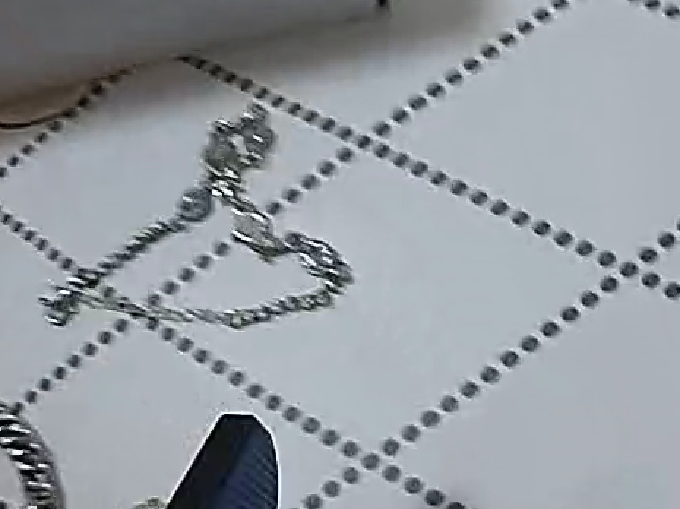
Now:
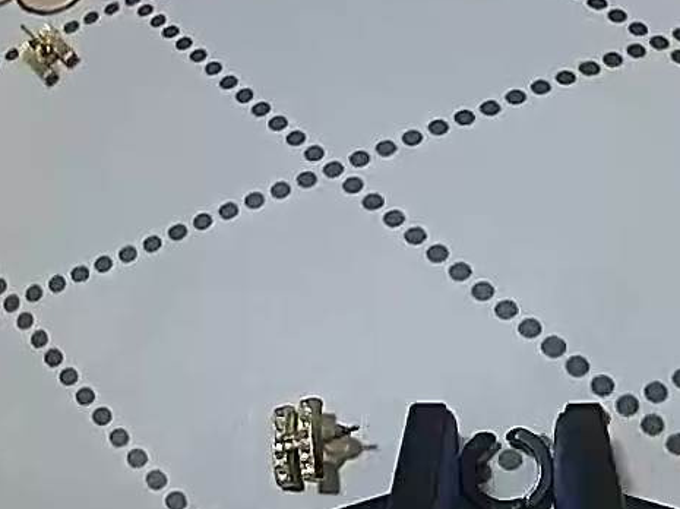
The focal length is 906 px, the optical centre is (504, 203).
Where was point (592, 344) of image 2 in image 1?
[340, 417]
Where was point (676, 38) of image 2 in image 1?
[377, 134]
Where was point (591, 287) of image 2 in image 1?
[339, 371]
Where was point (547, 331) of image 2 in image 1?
[304, 414]
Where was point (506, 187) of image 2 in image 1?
[260, 303]
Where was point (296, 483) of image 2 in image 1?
out of view
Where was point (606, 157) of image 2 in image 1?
[331, 259]
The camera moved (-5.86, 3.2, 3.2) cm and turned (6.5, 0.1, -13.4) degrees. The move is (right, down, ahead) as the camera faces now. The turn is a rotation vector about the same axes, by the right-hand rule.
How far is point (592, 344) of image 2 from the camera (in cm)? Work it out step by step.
Match in image 1: (340, 417)
Lens distortion: too large to triangulate
Depth ≈ 13.9 cm
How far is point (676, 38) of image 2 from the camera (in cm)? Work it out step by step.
Match in image 1: (377, 134)
Lens distortion: small
With the camera's turn undone = (377, 134) rotated by (-6.5, -0.1, 13.4) degrees = (383, 208)
Shift in x = 383 - 676 = -293 px
Pixels from centre = 383 - 504 = -121 px
Depth = (focal length · move right - pixels from centre · move ahead) / shift = (906 · (-5.86) - (-121) · 3.2) / (-293) = (-5309.16 - (-387.2)) / (-293) = -4921.96 / (-293) = 16.8 cm
